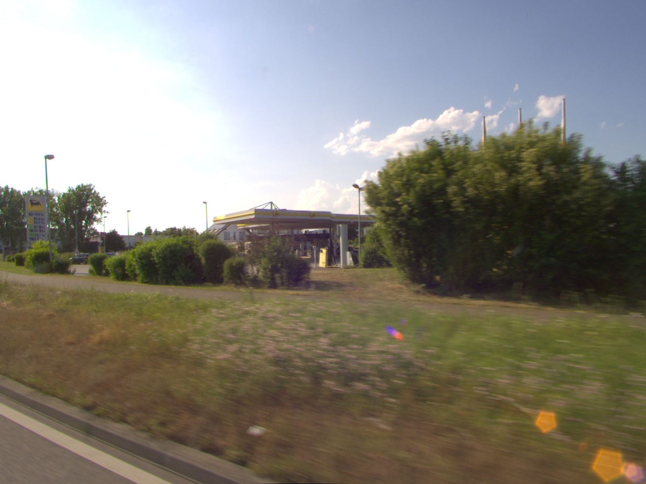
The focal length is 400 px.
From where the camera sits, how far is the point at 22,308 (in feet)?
30.2

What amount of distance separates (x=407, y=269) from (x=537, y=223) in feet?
11.2

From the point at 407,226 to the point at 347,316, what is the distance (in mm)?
5765

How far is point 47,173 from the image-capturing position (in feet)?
89.1

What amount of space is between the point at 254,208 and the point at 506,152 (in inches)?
1796

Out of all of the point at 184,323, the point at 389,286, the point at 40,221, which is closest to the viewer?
the point at 184,323

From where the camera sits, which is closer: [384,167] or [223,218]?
[384,167]

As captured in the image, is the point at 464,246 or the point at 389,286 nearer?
the point at 464,246

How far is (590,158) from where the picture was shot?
8774 millimetres

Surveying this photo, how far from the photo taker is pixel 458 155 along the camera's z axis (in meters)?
10.5

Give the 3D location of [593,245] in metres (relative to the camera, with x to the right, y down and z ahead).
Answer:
(6.74, 0.10, 10.31)

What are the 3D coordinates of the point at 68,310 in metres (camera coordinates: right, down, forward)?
(-6.00, 1.56, 8.97)

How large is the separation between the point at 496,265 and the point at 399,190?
2.96m

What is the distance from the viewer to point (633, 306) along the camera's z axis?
8.89m

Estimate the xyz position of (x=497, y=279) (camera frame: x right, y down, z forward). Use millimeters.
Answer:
(4255, 885, 9973)

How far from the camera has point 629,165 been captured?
8.98m

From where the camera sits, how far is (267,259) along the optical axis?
1325 centimetres

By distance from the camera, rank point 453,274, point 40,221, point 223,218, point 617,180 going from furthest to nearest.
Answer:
point 223,218 → point 40,221 → point 453,274 → point 617,180

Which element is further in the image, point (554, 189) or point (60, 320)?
point (554, 189)

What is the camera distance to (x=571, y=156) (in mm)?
9371

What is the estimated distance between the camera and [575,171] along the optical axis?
9048mm

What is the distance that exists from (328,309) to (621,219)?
6.61m

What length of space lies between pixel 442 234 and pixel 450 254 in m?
0.60
